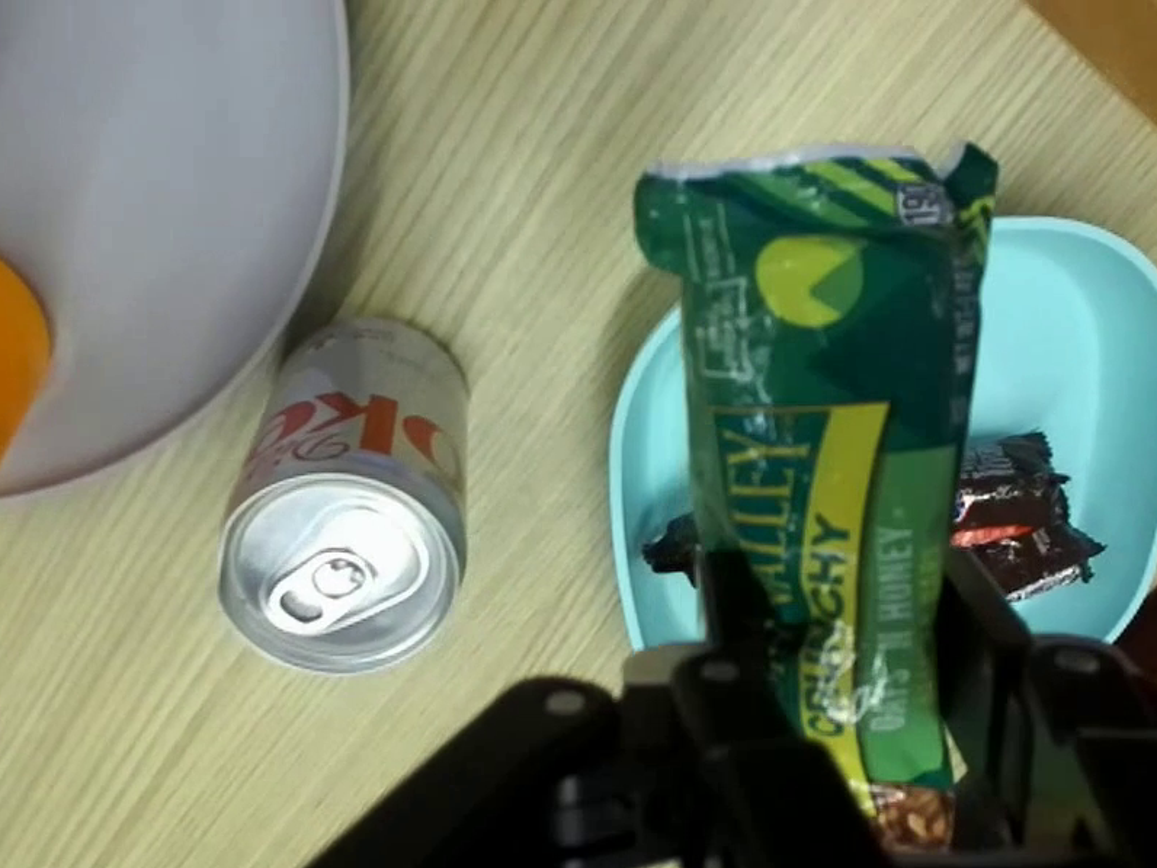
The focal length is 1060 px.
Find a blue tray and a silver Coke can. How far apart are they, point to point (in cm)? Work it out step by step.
Blue tray: at (1083, 348), depth: about 35.5 cm
Silver Coke can: at (348, 505), depth: about 23.4 cm
Gap across the image: about 21.9 cm
Depth gap = 35.5 - 23.4 = 12.1 cm
Total distance = sqrt(gap across the image^2 + depth gap^2) = sqrt(21.9^2 + 12.1^2) = 25.0 cm
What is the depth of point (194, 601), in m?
0.358
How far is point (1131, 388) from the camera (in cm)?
35.2
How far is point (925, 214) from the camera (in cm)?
13.2
